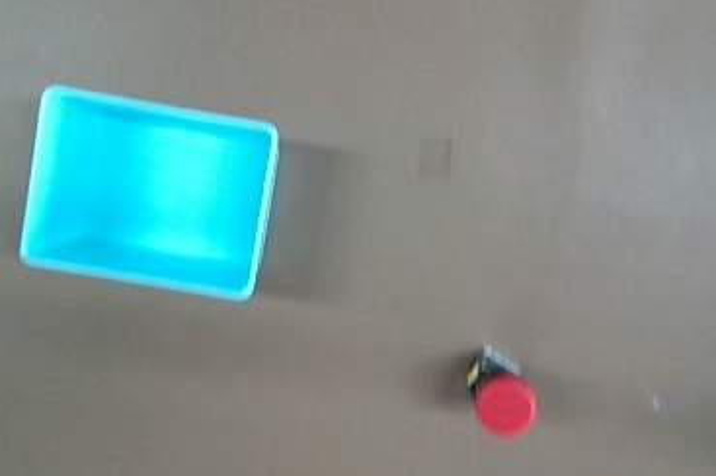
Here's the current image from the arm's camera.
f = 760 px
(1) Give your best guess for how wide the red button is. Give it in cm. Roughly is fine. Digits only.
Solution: 4
